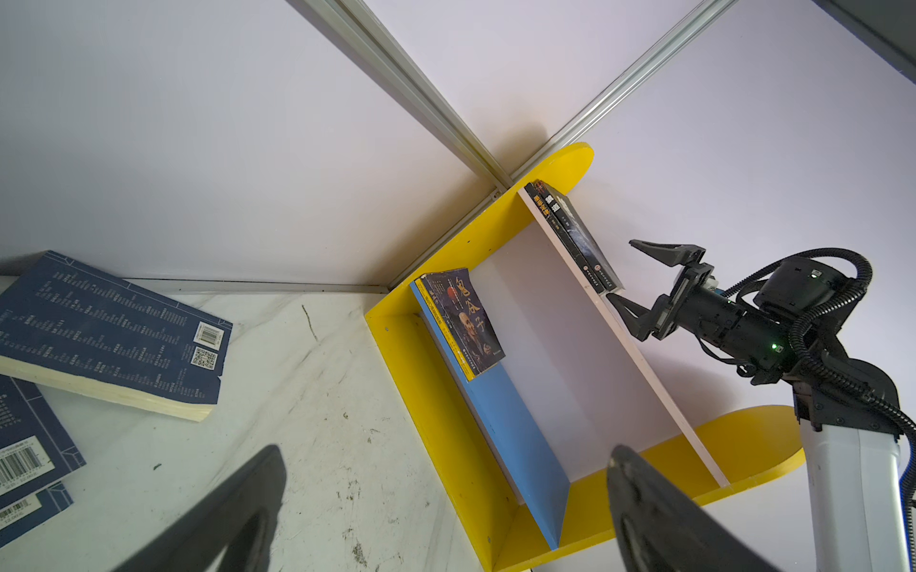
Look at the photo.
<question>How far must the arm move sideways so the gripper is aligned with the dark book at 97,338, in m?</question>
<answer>Just about 0.344 m left.</answer>
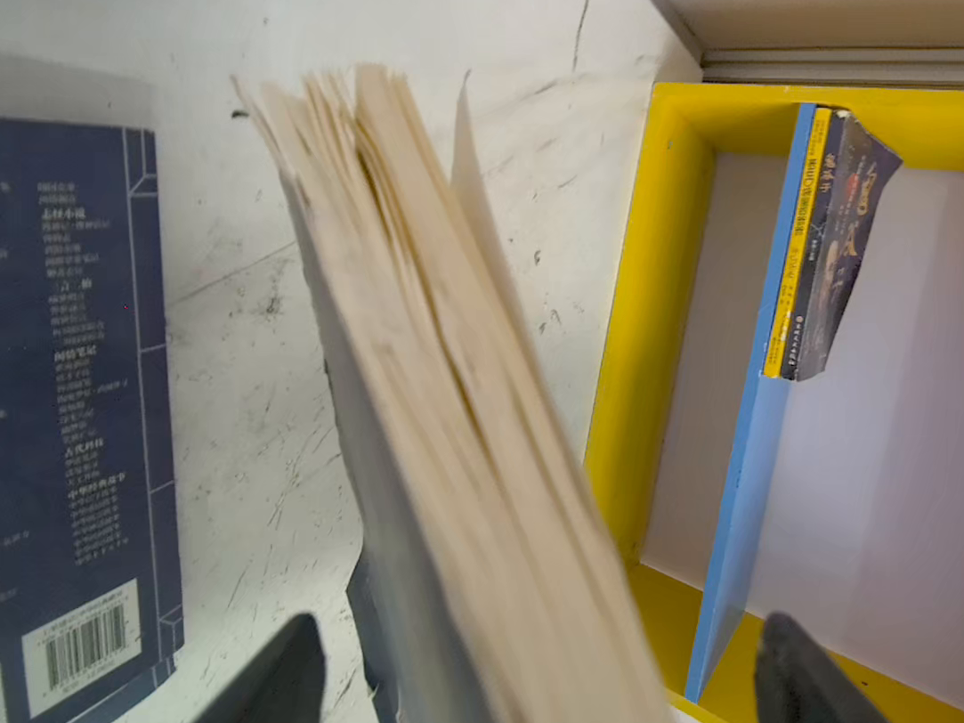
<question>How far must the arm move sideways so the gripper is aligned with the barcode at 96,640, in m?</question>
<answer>Just about 0.154 m left.</answer>
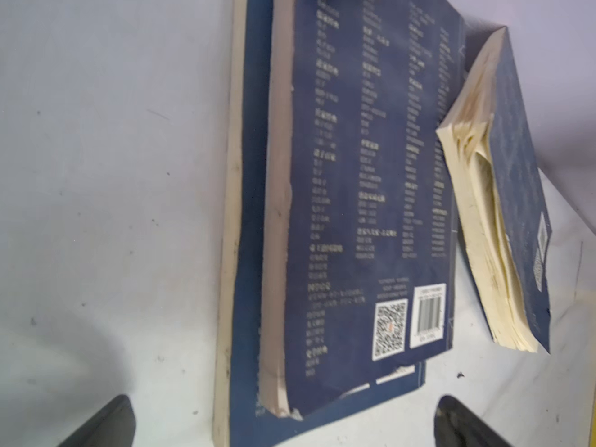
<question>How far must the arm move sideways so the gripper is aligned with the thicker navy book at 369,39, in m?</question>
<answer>Just about 0.036 m right.</answer>
